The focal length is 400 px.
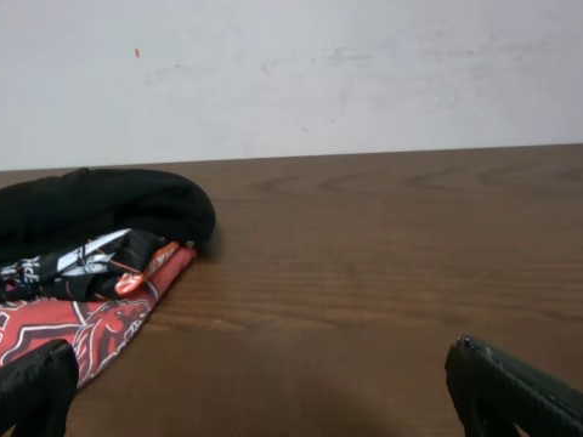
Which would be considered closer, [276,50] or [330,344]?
[330,344]

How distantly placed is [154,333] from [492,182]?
1.456ft

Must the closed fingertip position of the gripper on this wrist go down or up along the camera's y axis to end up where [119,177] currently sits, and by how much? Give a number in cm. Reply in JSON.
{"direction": "up", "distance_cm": 7.2}

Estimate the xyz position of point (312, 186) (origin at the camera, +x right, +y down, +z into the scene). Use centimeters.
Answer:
(2.7, -4.2, 52.5)

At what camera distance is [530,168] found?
0.55 m

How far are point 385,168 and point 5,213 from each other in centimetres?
45.3

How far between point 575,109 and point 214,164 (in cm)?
53.1

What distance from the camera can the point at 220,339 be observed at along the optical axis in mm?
313

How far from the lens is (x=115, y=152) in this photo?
61.9cm

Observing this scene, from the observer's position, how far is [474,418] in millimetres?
87

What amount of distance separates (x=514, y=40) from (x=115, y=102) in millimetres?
565

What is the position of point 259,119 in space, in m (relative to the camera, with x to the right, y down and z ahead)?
(-0.049, -0.149, 0.591)

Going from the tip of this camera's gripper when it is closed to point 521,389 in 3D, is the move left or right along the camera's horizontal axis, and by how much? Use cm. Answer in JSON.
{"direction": "right", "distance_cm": 4.9}

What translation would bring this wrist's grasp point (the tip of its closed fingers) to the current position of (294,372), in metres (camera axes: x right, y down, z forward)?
(0.010, 0.078, 0.192)

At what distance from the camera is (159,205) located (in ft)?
1.12

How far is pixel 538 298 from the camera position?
1.136ft

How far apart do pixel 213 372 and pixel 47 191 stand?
20.7 cm

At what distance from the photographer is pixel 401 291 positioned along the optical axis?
1.167ft

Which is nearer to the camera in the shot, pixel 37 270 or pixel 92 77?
pixel 37 270

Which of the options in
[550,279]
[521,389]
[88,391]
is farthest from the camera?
[550,279]

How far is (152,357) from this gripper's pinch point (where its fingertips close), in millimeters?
239

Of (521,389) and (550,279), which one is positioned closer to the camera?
(521,389)

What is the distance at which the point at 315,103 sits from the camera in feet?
1.90

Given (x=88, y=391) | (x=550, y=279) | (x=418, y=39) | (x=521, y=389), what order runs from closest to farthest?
(x=521, y=389)
(x=88, y=391)
(x=550, y=279)
(x=418, y=39)

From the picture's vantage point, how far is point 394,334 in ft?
1.03

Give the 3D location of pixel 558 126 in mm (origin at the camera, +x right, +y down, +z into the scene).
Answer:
(392, -135, 607)

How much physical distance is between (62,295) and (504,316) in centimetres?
35.3
